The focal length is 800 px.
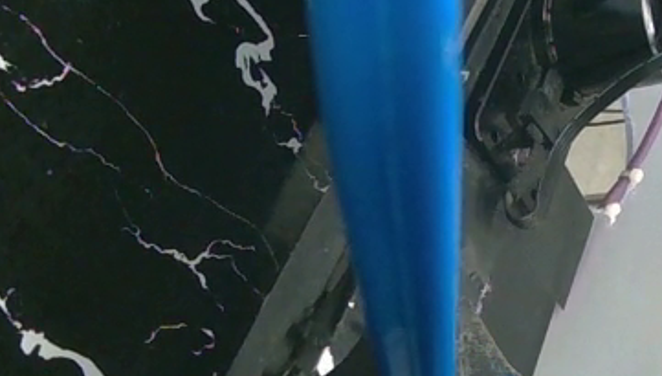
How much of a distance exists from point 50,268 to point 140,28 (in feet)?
0.241

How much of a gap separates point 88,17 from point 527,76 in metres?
0.219

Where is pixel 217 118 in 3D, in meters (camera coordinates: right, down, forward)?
(-0.034, -0.021, 0.254)

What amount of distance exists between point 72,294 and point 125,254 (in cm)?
1.9

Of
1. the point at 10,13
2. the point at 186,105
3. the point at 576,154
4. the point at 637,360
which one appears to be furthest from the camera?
the point at 637,360

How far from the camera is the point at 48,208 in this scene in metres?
0.213

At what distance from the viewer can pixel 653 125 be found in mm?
485

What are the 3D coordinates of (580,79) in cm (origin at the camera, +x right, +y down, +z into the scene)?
(12.3, -5.3, 37.9)

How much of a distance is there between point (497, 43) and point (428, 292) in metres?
0.329

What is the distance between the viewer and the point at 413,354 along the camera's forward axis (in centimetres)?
6.6

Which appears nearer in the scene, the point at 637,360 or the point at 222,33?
the point at 222,33

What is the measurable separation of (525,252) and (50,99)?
23.0 cm

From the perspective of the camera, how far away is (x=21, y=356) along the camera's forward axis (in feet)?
0.668

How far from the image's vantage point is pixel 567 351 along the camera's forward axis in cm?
39.2

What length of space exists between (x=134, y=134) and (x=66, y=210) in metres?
0.030

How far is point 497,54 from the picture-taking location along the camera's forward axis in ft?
1.204

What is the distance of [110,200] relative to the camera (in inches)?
8.88

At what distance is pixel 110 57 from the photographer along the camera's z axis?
9.10 inches

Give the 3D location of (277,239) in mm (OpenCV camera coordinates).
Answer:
(-16, 17, 267)

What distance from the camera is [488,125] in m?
0.352

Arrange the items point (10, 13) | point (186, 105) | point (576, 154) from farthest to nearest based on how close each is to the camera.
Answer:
point (576, 154) → point (186, 105) → point (10, 13)
